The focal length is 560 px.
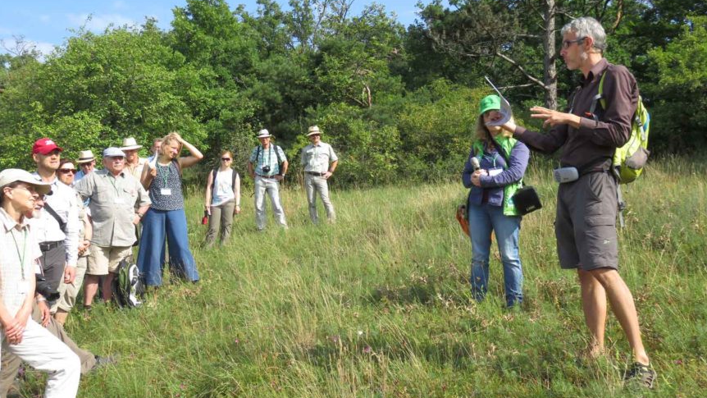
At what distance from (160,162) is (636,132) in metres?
5.61

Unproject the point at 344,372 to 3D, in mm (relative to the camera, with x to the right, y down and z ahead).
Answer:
(-54, 1085, 3462)

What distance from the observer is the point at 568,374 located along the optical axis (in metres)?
3.18

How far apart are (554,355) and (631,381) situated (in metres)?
0.57

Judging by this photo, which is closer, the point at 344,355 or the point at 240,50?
the point at 344,355

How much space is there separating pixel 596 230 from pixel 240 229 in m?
8.16

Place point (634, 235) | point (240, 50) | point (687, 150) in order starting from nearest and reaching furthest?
point (634, 235)
point (687, 150)
point (240, 50)

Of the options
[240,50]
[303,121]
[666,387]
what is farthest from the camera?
[240,50]

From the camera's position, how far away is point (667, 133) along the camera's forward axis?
58.0 ft

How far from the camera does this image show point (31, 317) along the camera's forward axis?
148 inches

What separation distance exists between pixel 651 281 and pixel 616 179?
1.59 metres

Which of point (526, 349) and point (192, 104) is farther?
point (192, 104)

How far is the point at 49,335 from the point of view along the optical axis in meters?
3.63

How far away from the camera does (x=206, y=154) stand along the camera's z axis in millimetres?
30067

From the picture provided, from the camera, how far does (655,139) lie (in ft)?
61.7

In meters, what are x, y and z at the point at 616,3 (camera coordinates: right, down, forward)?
(10.64, -7.90, 22.43)

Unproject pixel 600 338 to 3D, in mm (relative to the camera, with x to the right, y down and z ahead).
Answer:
(1466, 827, 3244)

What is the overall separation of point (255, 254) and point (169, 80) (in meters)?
19.1

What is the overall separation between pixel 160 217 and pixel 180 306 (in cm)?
152

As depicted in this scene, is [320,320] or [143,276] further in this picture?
[143,276]

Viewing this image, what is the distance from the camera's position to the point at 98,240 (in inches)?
244

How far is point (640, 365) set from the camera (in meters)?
2.96

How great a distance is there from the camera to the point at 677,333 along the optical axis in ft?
11.3
